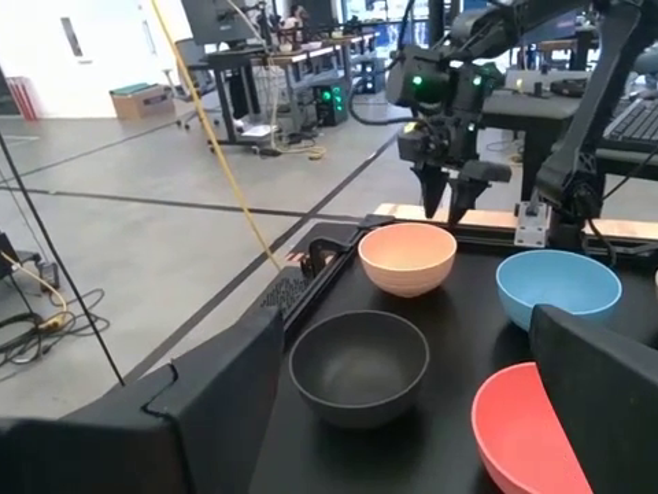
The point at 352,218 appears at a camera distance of 306 centimetres.
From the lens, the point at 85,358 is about 205 centimetres away.
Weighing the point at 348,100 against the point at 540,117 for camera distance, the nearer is the point at 540,117.
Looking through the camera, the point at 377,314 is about 53 centimetres away.
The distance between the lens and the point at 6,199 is 402 centimetres.
